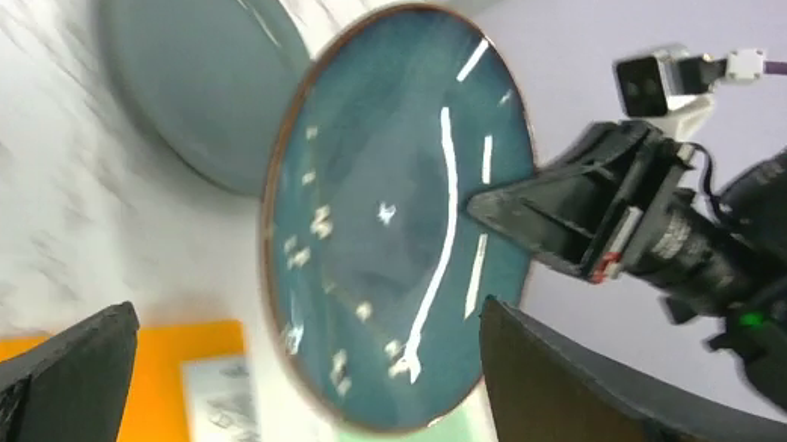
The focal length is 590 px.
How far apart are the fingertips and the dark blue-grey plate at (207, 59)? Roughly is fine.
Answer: 36 centimetres
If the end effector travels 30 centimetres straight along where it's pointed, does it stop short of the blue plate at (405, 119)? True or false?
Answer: false
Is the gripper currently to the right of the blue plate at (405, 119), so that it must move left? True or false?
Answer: false
